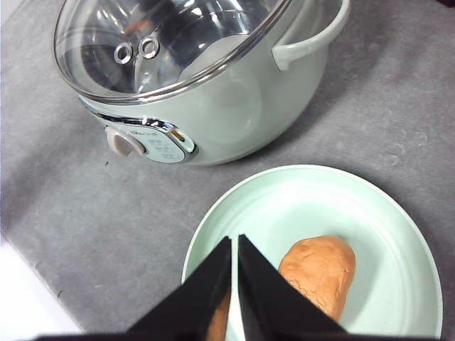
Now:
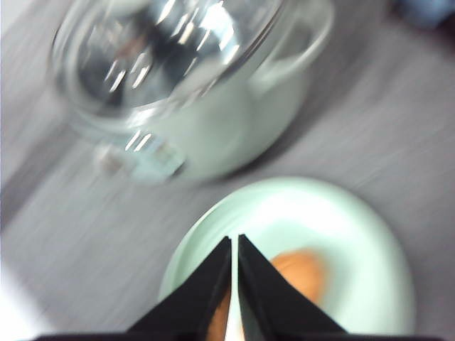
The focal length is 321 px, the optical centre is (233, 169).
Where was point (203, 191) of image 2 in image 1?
[217, 175]
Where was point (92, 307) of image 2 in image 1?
[105, 292]
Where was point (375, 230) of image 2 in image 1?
[403, 217]
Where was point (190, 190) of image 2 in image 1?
[204, 174]
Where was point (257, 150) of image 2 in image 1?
[275, 131]
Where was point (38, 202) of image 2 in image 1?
[49, 185]
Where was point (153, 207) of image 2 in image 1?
[165, 190]
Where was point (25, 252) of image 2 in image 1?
[38, 235]
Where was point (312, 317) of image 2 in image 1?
on the gripper
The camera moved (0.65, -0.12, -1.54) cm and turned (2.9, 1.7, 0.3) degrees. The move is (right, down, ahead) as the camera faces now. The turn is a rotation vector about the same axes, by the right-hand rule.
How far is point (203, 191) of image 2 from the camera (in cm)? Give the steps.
Match in image 1: (217, 175)
Lens distortion: small
Without the rotation = (217, 175) rotated by (-2.9, -1.7, -0.3) degrees = (207, 191)
Shift in x = 207 − 203 = 4 px, too small to triangulate
Depth ≈ 36.2 cm
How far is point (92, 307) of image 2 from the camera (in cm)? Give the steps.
Match in image 1: (105, 292)
Lens distortion: small
Without the rotation = (105, 292) rotated by (-2.9, -1.7, -0.3) degrees = (92, 313)
Shift in y = 313 − 307 = 6 px, too small to triangulate
Depth ≈ 34.4 cm
